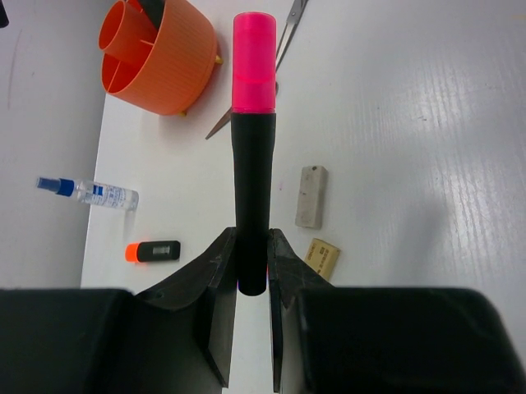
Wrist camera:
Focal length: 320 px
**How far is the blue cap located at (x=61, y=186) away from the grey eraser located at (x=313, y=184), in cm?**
Approximately 33.1 cm

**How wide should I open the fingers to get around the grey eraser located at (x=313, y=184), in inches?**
Approximately 0.9 in

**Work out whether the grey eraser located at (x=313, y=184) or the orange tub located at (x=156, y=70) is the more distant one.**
The orange tub

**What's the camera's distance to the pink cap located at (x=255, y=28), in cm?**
Approximately 10.2 cm

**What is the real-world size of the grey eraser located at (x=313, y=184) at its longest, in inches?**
Approximately 2.1 in

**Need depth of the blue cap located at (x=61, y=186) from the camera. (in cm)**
Approximately 40.9 cm

